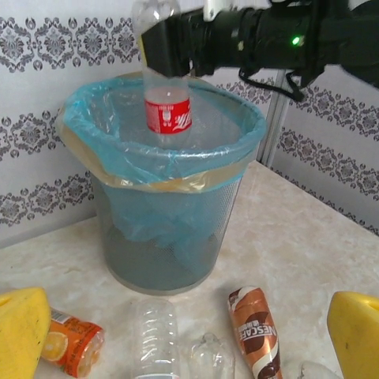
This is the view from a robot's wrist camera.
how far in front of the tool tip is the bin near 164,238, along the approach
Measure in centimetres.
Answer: 29.5cm.
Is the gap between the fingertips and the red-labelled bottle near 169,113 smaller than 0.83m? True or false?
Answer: True.
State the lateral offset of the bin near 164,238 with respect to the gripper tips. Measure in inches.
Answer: Left by 1.3in.
